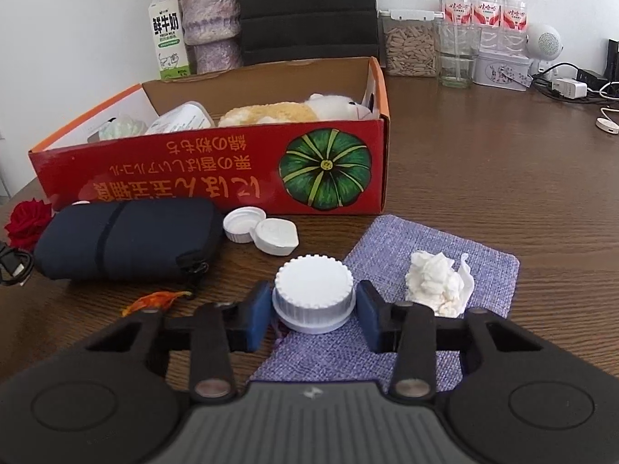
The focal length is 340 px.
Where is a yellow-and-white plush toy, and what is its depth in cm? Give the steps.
Pixel: (330, 107)
Edges: (227, 112), (363, 105)
Apparent span = √((363 − 227)² + (112 − 105)²) = 136 px
Physical span ≈ 12.3 cm
Depth = focal length × physical span ÷ apparent span = 340 × 12.3 ÷ 136 = 30.8 cm
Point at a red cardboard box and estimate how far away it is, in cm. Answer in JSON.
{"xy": [325, 167], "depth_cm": 21.6}
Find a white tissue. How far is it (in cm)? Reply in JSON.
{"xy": [436, 287], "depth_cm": 15.3}
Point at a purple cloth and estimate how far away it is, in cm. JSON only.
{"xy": [340, 354], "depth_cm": 14.2}
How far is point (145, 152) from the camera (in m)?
0.22
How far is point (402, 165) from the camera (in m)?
0.29
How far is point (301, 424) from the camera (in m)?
0.05
